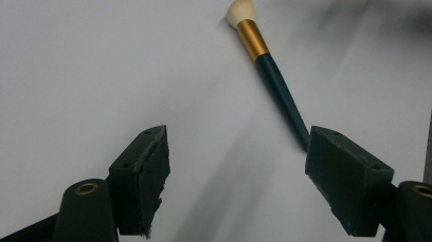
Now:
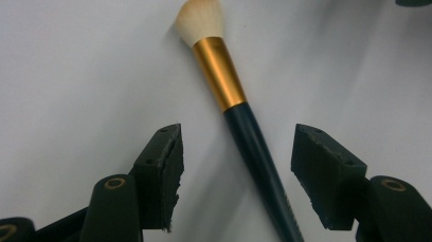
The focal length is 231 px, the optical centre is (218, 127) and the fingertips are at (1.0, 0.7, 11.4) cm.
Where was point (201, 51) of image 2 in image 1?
[242, 26]
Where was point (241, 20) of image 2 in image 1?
[266, 18]
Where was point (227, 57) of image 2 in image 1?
[257, 31]
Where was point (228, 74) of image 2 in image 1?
[258, 38]
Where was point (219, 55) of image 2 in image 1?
[253, 29]
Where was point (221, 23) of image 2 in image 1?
[254, 14]
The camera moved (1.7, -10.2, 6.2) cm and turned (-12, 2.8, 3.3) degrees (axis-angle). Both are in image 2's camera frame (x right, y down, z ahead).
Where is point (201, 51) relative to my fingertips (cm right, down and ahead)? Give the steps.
Same point in image 1: (242, 26)
Lens distortion: small
Corrected for the turn = (242, 26) rotated by (12, -2.8, -3.3) degrees = (225, -39)
Shift in y = -39 − 51 = -90 px
Pixels from centre = -39 − 127 = -166 px
Depth = (focal length × move down − pixels from centre × move ahead) / shift = (231 × (-10.2) − (-166) × 6.2) / (-90) = (-2356.2 − (-1029.2)) / (-90) = -1327 / (-90) = 14.7 cm
Right of the camera = (x − centre x) × depth / focal length = (201 − 218) × 14.7 / 231 = -1.1 cm
Down from the camera = (y − centre y) × depth / focal length = (51 − 127) × 14.7 / 231 = -4.8 cm
Offset = (right, down, depth) − fingertips = (-1.1, -4.8, 14.7) − (1.0, 0.7, 11.4) = (-2.1, -5.5, 3.3) cm
Between the fingers? no
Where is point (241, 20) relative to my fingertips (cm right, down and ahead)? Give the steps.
Same point in image 1: (266, 18)
Lens distortion: small
Corrected for the turn = (266, 18) rotated by (12, -2.8, -3.3) degrees = (251, -50)
Shift in y = -50 − 20 = -70 px
Pixels from centre = -50 − 127 = -177 px
Depth = (focal length × move down − pixels from centre × move ahead) / shift = (231 × (-10.2) − (-177) × 6.2) / (-70) = (-2356.2 − (-1097.4)) / (-70) = -1258.8 / (-70) = 18.0 cm
Right of the camera = (x − centre x) × depth / focal length = (241 − 218) × 18.0 / 231 = 1.8 cm
Down from the camera = (y − centre y) × depth / focal length = (20 − 127) × 18.0 / 231 = -8.3 cm
Offset = (right, down, depth) − fingertips = (1.8, -8.3, 18.0) − (1.0, 0.7, 11.4) = (0.8, -9.0, 6.6) cm
Between the fingers? no
